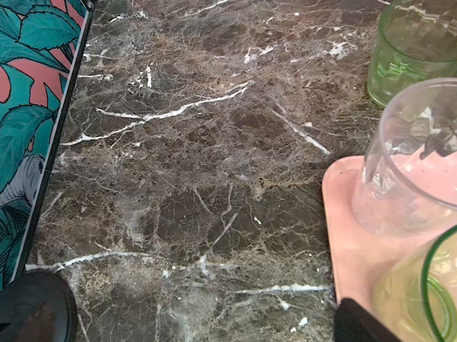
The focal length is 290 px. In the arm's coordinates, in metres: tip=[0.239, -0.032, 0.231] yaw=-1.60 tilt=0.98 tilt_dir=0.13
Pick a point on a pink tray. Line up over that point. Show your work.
Pink tray: pixel (370, 255)
Where the gripper would land: (240, 315)
Error right in the picture ≈ 0.129 m
Error up in the picture ≈ 0.047 m
Picture right, in the arm's axes = (cos(yaw), sin(yaw)) = (cos(-1.60), sin(-1.60)) = (-0.029, -1.000)
Picture up, in the arm's axes = (-sin(yaw), cos(yaw)) = (1.000, -0.029)
Move = error right · picture right + error up · picture up = 0.129 · (-0.029, -1.000) + 0.047 · (1.000, -0.029) = (0.043, -0.130) m
Target = tip + move = (0.239, -0.032) + (0.043, -0.130) = (0.282, -0.162) m
Length of the move = √(0.043² + (-0.130)²) = 0.137 m
Already lined up (within 0.02 m)? 0.137 ≥ 0.02, so no
